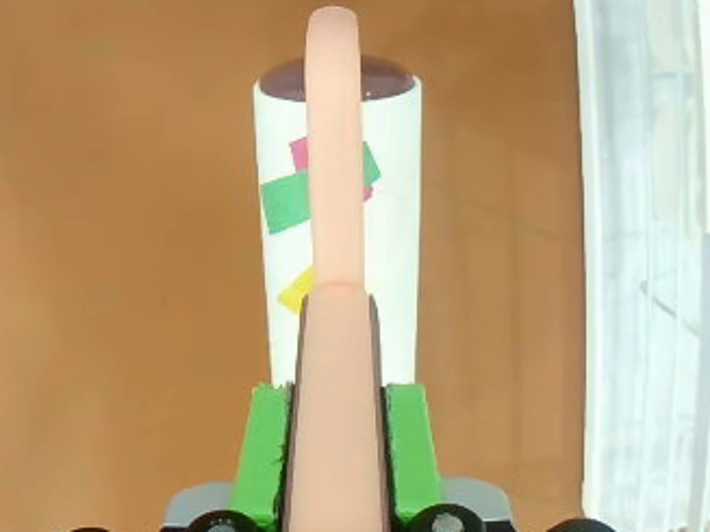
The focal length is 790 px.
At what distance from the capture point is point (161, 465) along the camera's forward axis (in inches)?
17.76

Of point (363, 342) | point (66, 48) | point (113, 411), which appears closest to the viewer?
point (363, 342)

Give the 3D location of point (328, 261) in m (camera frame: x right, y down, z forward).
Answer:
(-0.005, -0.001, 0.152)

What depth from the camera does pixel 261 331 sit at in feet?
1.429

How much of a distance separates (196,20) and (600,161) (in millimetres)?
231

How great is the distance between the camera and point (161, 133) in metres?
0.403

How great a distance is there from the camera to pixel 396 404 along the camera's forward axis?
0.462 ft

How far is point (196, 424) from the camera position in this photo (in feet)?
1.464

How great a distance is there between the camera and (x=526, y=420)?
467 mm

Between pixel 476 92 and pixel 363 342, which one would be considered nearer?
pixel 363 342

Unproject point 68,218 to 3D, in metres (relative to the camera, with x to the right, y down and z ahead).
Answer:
(-0.156, -0.025, 0.409)

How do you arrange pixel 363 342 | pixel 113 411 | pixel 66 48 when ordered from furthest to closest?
1. pixel 113 411
2. pixel 66 48
3. pixel 363 342

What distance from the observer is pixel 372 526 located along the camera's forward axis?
0.374 feet

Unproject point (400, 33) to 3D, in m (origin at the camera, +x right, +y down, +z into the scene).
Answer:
(0.024, -0.122, 0.401)

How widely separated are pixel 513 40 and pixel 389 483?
13.10 inches

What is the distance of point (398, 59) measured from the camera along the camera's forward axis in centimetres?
40.5

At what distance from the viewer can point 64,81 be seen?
390 mm

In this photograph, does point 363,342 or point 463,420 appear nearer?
point 363,342

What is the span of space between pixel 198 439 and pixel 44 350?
10.3 centimetres

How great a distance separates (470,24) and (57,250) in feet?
0.839

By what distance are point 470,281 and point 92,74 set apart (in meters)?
0.235

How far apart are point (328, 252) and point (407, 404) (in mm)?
33
